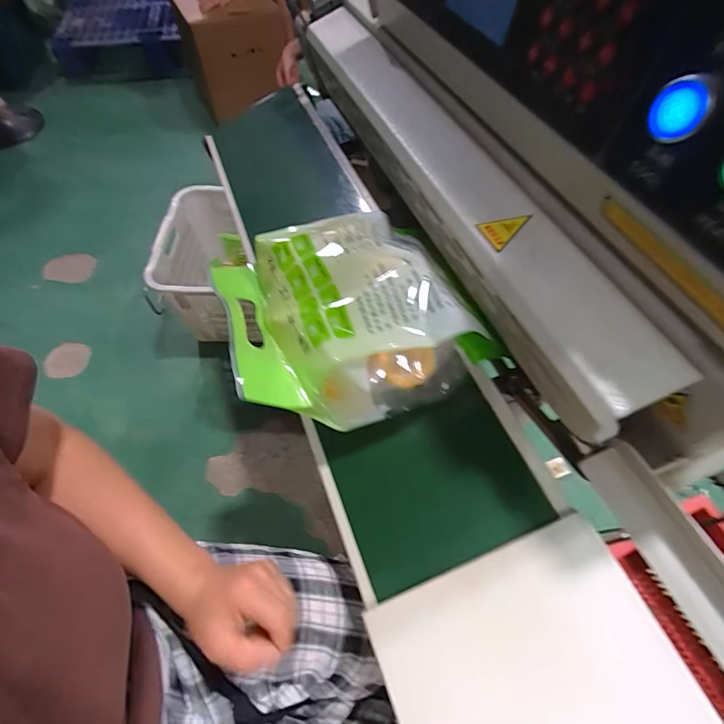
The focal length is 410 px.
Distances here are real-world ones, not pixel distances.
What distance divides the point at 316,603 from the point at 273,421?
78.2 centimetres

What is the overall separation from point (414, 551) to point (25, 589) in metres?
0.291

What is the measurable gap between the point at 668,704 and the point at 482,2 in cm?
68.3

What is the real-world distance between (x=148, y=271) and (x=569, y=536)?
1.085 m

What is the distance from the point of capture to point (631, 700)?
301 millimetres

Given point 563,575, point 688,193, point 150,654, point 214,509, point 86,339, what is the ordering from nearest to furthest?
point 688,193
point 563,575
point 150,654
point 214,509
point 86,339

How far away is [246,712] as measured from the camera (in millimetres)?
401

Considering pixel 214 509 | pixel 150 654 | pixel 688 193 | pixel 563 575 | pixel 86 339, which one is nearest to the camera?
pixel 688 193

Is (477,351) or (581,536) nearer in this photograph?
(581,536)

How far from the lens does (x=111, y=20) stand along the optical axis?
6.191 ft

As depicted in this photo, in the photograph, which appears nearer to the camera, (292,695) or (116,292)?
(292,695)

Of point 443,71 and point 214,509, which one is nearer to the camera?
point 443,71

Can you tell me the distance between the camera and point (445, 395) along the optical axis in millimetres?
420

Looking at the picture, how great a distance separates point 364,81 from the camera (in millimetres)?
554

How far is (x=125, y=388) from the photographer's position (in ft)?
4.100

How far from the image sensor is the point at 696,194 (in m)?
0.222

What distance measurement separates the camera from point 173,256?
121.8 cm

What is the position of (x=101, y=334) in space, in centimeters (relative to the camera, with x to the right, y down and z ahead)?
(-86.7, -9.0, 136.5)

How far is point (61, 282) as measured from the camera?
1.466 metres

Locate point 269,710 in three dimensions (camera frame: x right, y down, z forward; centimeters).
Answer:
(-9.1, 34.5, 40.5)

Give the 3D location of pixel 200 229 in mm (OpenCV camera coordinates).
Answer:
(-520, -428, 1320)

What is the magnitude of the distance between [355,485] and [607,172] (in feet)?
1.123

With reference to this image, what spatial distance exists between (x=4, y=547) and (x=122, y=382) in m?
1.189
